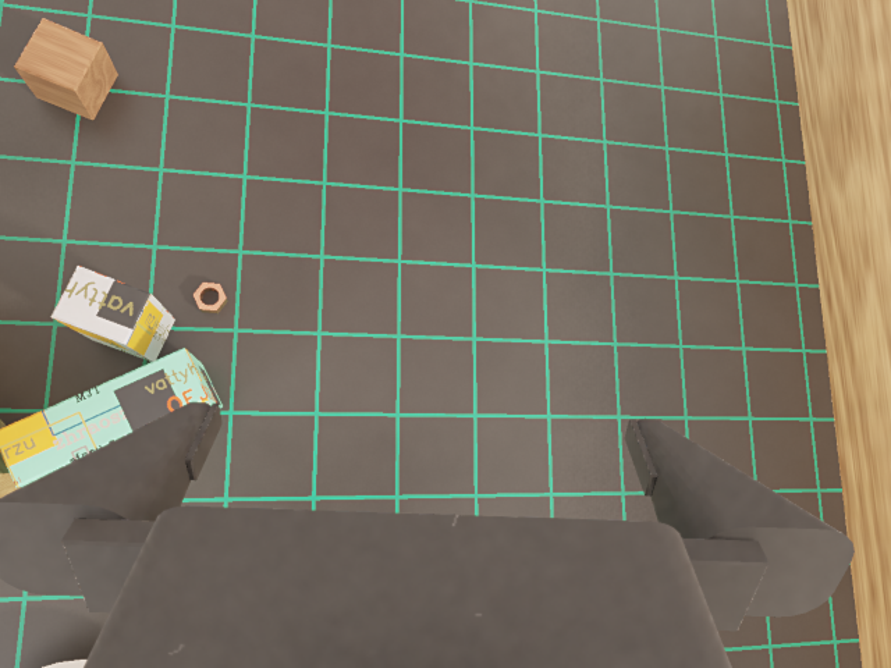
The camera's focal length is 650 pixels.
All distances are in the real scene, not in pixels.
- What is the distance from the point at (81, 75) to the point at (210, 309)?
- 11.7 cm.
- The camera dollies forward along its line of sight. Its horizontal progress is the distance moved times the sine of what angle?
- 16°.
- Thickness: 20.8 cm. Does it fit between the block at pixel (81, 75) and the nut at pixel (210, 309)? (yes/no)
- No.
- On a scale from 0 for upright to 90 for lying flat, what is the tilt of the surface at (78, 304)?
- 90°.
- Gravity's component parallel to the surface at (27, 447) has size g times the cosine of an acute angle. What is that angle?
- 90°.
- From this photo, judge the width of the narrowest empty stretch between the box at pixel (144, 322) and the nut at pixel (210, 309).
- 1.2 cm.
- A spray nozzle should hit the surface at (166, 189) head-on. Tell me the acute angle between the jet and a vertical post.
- 0°.
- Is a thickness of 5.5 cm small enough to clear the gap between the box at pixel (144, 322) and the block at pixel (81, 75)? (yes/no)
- Yes.
